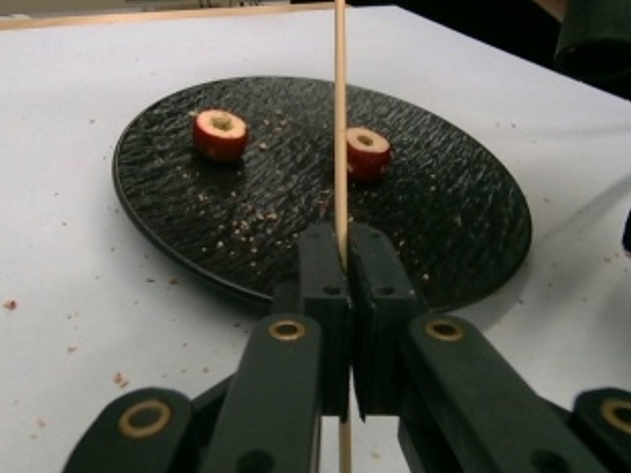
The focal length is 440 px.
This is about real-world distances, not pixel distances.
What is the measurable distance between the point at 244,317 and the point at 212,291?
0.062 ft

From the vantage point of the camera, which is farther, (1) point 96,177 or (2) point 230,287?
(1) point 96,177

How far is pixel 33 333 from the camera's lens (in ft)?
0.493

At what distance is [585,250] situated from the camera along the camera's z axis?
0.808 feet

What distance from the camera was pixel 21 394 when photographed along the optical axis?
134 millimetres

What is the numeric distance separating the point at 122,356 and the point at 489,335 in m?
0.144

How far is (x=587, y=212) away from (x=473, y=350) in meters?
0.259

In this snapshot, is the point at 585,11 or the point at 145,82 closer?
the point at 585,11

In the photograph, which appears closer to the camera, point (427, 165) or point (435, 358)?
point (435, 358)

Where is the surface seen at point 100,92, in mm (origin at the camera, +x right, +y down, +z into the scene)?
(-147, -98, 292)

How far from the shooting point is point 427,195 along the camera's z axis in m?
0.241

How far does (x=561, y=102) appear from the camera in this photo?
0.425m

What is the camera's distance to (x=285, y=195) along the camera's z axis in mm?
222

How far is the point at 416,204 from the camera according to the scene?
0.771ft

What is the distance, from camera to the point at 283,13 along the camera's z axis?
509mm

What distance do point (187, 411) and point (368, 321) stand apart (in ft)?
0.109

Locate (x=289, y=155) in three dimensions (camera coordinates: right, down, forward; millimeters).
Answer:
(-15, -47, 253)

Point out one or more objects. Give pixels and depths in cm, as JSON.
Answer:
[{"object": "black plate", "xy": [431, 226], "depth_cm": 22.0}]
